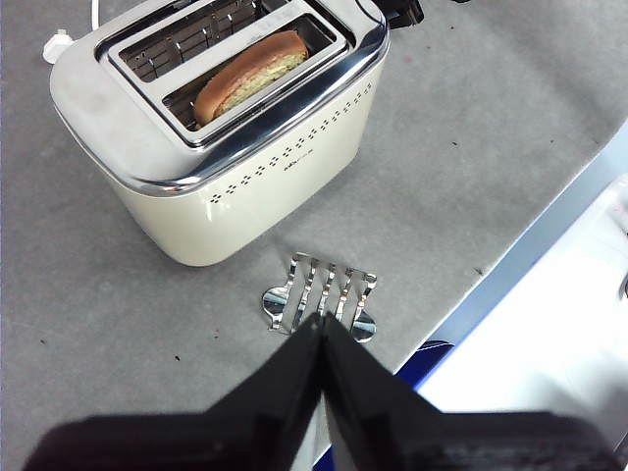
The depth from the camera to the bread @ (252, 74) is 12 in.
